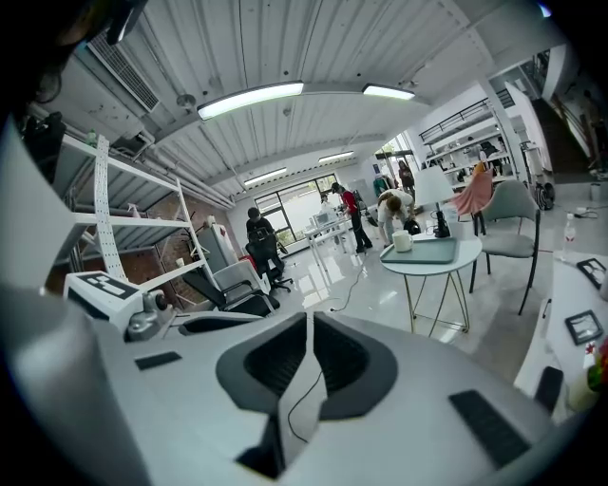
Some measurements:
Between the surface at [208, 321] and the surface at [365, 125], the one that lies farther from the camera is the surface at [365, 125].
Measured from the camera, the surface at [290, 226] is 14.6 feet away.
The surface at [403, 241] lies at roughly 2.1 feet from the camera.
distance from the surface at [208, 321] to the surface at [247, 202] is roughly 15.6 feet
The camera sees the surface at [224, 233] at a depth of 7.8 feet.
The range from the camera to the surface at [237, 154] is 8.6 feet.
